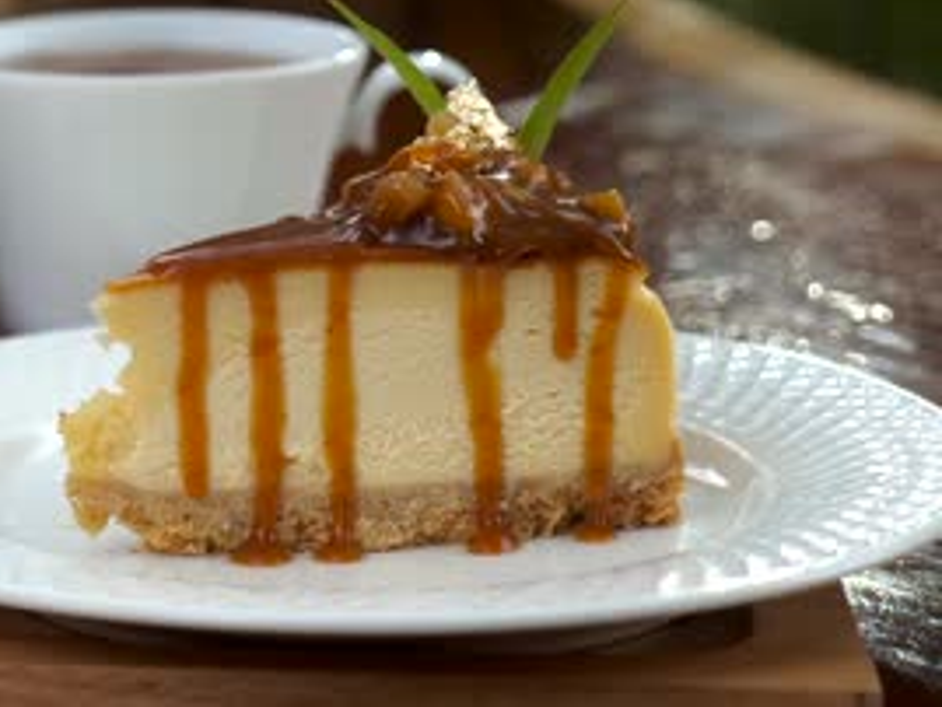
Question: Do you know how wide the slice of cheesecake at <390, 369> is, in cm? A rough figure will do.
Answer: 6 centimeters

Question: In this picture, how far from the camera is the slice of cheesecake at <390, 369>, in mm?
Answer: 720 millimeters

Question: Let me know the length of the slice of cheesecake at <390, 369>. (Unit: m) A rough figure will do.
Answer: 0.11 meters

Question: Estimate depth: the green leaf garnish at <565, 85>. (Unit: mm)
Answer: 744 millimeters

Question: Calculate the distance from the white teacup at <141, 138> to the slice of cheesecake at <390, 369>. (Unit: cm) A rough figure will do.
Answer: 14 centimeters

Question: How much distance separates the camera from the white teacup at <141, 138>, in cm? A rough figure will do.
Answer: 85 centimeters

